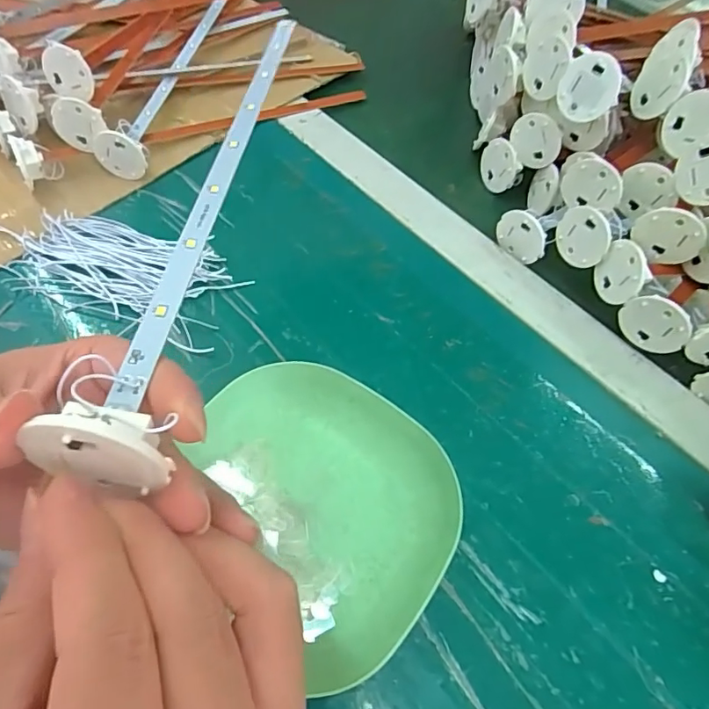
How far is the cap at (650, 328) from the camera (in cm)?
31.8
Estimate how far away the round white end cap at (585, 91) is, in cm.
33.2
